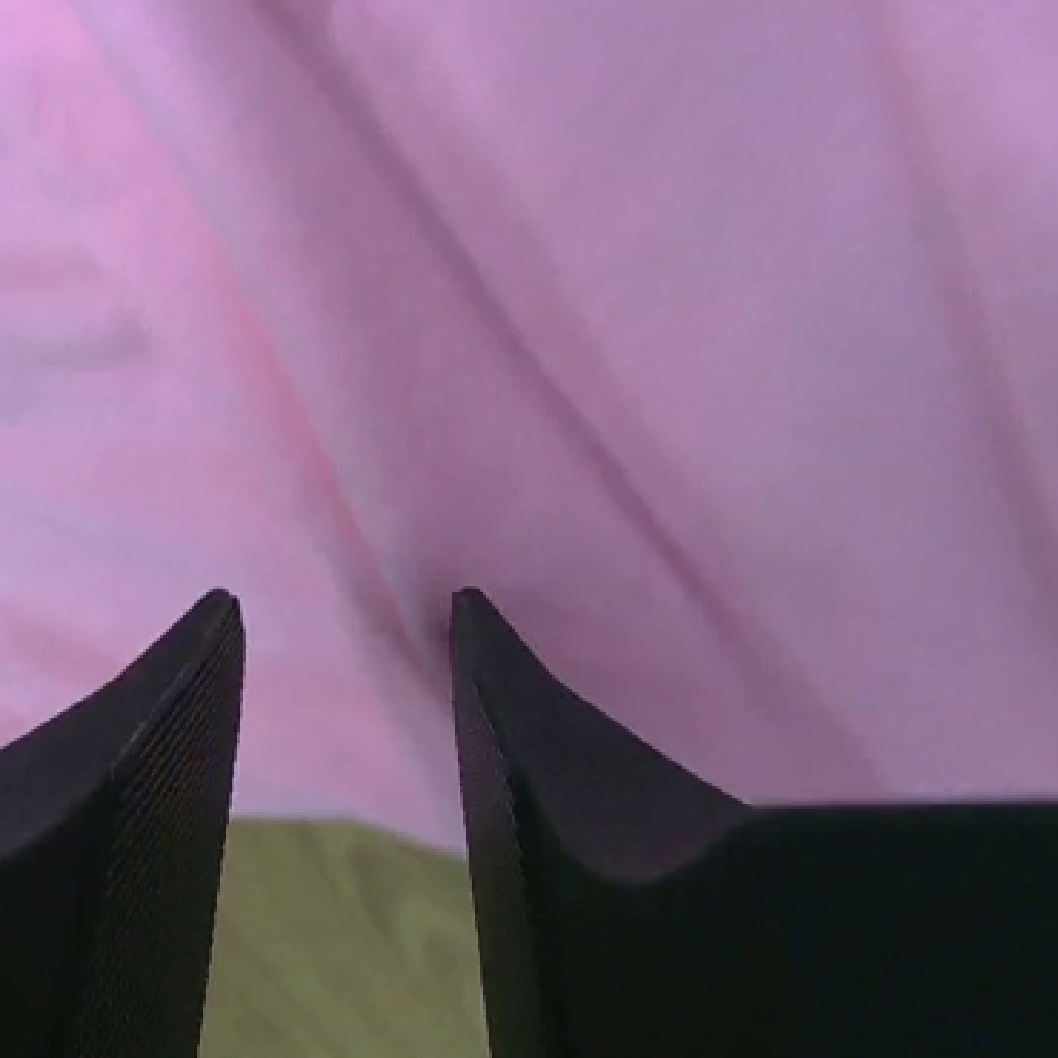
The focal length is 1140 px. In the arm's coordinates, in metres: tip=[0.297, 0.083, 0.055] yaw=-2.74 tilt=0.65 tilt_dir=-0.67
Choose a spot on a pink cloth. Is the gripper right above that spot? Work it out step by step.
Pink cloth: at (704, 215)
Spot straight below the gripper: (435, 515)
Offset right in the image ≈ 0.039 m
Offset up in the image ≈ 0.050 m
Image right, in the arm's axes = (cos(yaw), sin(yaw)) = (cos(-2.74), sin(-2.74)) = (-0.920, -0.391)
Image up, in the arm's axes = (-sin(yaw), cos(yaw)) = (0.391, -0.920)
Move = offset right · image right + offset up · image up = 0.039 · (-0.920, -0.391) + 0.050 · (0.391, -0.920) = (-0.016, -0.061) m
Target = tip + move = (0.297, 0.083) + (-0.016, -0.061) = (0.281, 0.022) m
Length of the move = √((-0.016)² + (-0.061)²) = 0.063 m
Lined up (within 0.02 m)? 0.063 ≥ 0.02, so no
